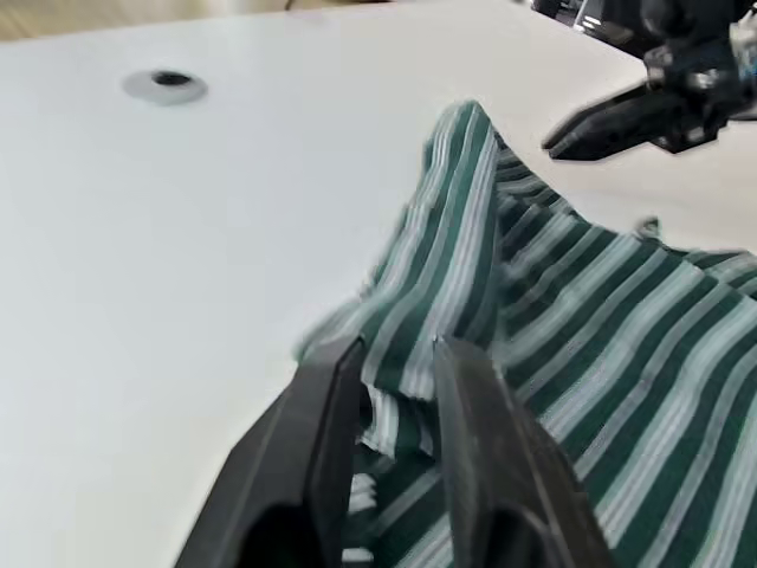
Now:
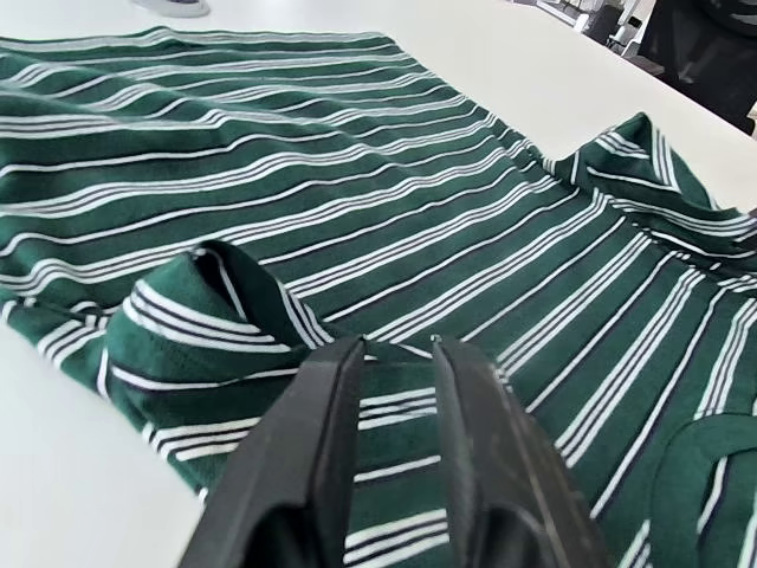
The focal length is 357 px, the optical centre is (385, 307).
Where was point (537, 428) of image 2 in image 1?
on the gripper
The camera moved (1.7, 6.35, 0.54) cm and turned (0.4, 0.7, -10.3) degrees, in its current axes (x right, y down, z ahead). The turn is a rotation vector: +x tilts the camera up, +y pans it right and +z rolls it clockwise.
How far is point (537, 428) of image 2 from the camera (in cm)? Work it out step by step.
Match in image 1: it moves with the camera, so can't triangulate
Estimated depth ≈ 6.5 cm
